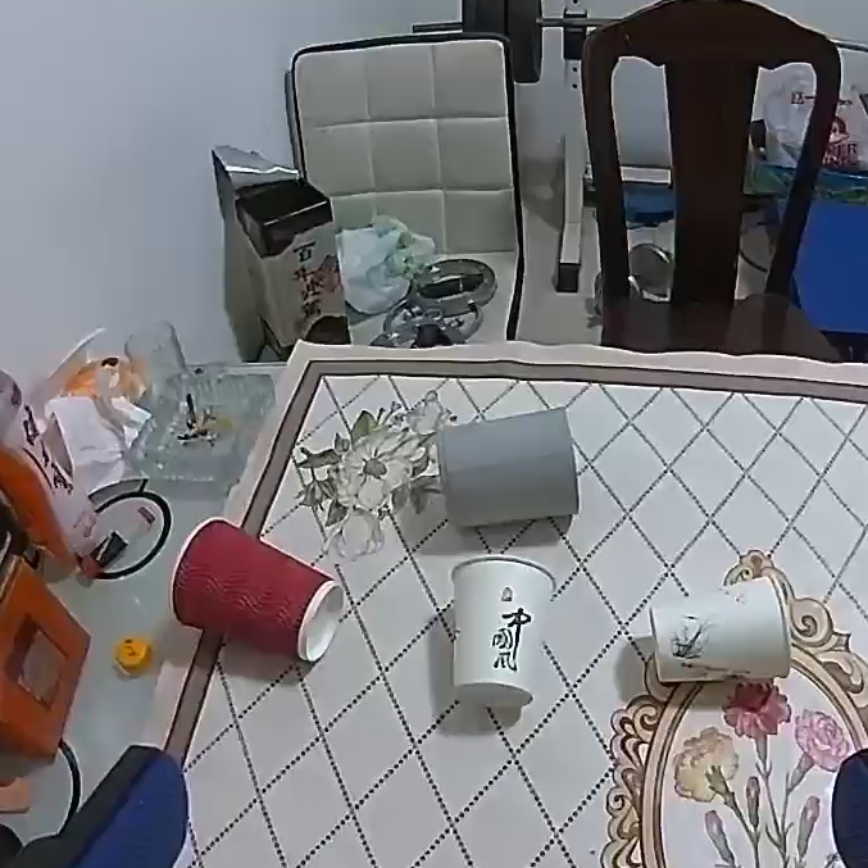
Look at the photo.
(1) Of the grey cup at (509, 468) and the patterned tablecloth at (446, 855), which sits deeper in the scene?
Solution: grey cup
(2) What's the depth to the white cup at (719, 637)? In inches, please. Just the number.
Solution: 19.5
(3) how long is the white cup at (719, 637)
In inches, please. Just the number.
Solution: 3.6
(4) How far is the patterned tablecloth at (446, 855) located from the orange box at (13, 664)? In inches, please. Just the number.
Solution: 13.2
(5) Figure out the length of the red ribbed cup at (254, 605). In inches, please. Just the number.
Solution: 5.0
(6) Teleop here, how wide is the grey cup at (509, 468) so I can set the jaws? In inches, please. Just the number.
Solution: 3.9
